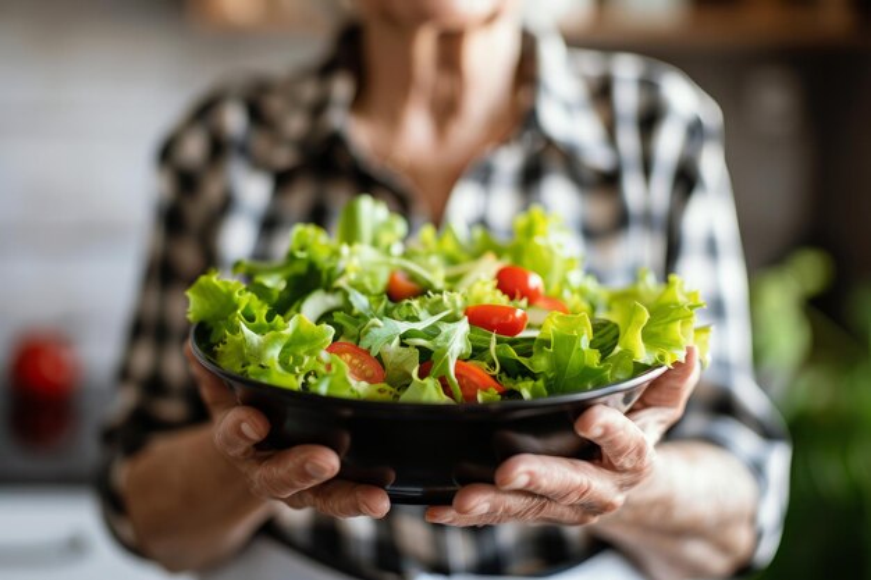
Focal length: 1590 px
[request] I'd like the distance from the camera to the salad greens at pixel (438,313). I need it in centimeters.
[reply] 79.3
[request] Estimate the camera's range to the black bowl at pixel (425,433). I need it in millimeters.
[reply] 717
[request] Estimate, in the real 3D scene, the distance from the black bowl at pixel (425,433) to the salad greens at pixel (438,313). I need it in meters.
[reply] 0.093
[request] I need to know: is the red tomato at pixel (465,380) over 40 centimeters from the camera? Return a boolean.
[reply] True
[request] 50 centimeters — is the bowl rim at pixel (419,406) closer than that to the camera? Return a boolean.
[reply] False
